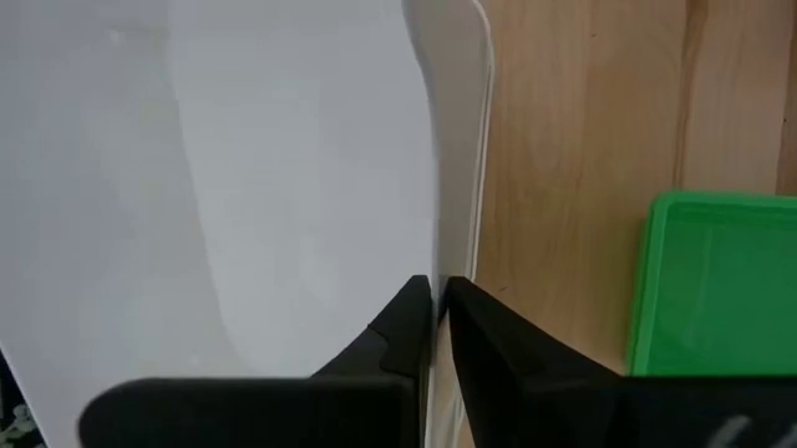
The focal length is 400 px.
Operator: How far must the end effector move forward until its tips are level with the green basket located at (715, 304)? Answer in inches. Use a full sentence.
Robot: Measured along the approach axis, the fingertips are short of the green basket by 3.7 inches.
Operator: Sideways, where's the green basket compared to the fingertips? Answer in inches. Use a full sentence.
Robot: Laterally, the green basket lies away from the gripper tips by 6.3 inches right.
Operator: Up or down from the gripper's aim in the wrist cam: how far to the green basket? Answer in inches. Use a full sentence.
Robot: The gripper-frame vertical offset from the gripper line to the green basket comes out to 2.2 inches down.
